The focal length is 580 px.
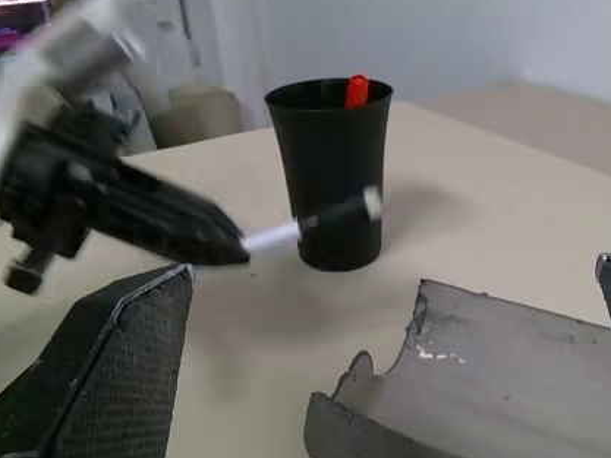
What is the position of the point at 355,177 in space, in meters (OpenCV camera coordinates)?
(0.031, -0.032, 0.362)

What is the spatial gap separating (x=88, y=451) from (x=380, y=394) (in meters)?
0.229

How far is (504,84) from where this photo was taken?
2.683 feet

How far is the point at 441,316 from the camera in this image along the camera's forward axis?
316mm

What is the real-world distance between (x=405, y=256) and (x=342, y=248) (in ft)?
0.159

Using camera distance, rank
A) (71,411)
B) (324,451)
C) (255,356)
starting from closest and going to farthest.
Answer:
(71,411), (324,451), (255,356)

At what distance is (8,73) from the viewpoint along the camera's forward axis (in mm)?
243

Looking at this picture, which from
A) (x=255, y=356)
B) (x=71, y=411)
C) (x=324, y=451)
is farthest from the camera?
(x=255, y=356)

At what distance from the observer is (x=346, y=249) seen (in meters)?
0.384

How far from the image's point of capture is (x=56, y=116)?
0.845ft

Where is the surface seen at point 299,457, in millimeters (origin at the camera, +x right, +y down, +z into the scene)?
(-2, 100, 250)

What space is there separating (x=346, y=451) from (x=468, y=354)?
0.316 ft

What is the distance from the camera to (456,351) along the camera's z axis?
0.972ft

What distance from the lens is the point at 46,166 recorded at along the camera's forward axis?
0.244m

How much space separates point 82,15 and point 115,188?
69 mm

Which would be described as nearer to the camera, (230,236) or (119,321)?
(119,321)

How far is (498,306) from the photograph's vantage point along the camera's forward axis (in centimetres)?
31.4

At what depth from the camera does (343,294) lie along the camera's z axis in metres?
0.364

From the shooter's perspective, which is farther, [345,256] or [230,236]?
[345,256]

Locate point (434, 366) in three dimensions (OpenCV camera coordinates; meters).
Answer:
(0.066, 0.070, 0.290)

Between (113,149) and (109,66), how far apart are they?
0.123 feet

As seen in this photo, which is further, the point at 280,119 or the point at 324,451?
the point at 280,119

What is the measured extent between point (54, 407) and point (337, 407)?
17.4 cm
